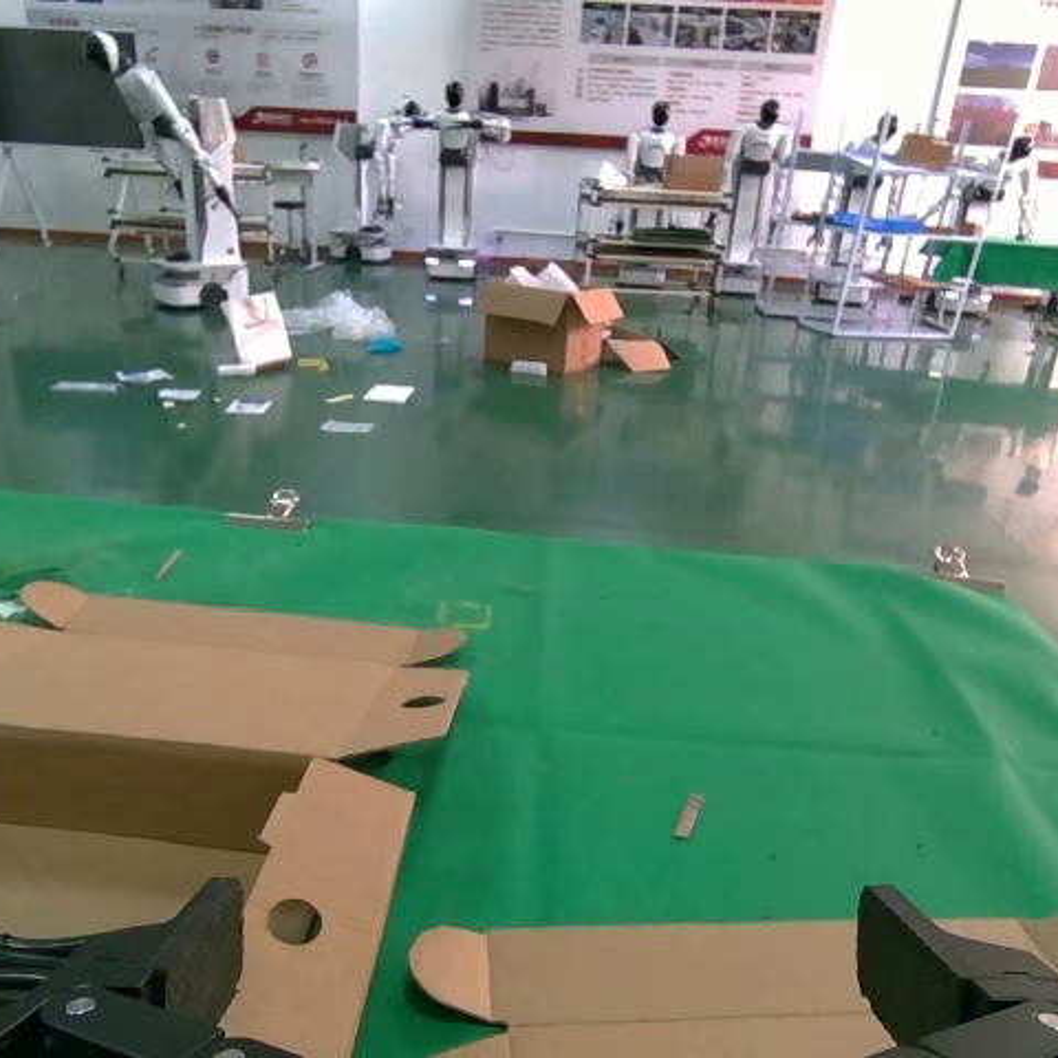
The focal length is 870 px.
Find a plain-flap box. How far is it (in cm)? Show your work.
Pixel: (76, 611)
Endpoints: (24, 602), (453, 653)
Size in the image = √((453 − 24)² + (653 − 602)²) = 432 px
Real size ≈ 29.7 cm
Distance = focal length × real size ÷ size in the image = 870 × 29.7 ÷ 432 = 59.8 cm
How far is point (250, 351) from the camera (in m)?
3.73
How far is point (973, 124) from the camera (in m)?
4.98
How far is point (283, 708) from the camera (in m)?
0.46
